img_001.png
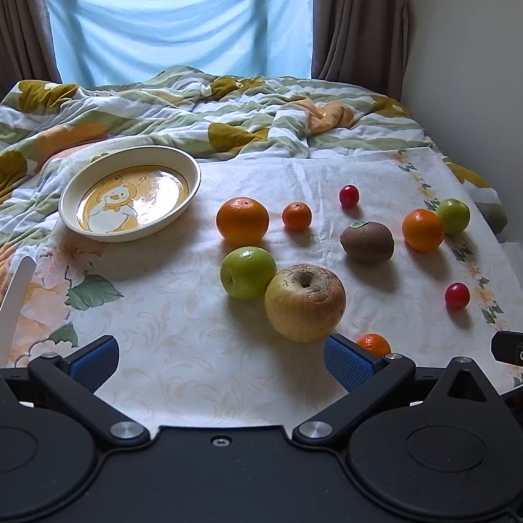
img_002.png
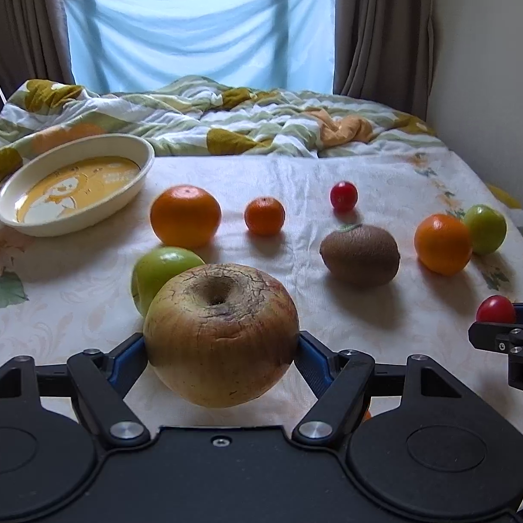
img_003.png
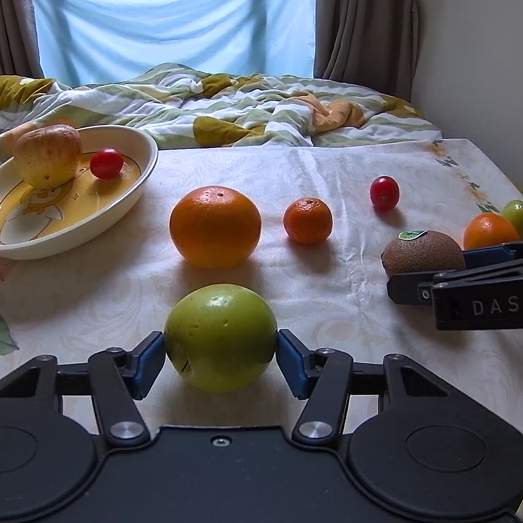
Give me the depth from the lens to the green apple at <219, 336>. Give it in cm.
Approximately 12 centimeters

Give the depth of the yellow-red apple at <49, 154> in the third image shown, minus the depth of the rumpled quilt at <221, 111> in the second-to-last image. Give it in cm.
-78 centimeters

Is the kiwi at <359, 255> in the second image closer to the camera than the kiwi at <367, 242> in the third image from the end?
Yes

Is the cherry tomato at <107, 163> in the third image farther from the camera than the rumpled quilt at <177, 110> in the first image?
No

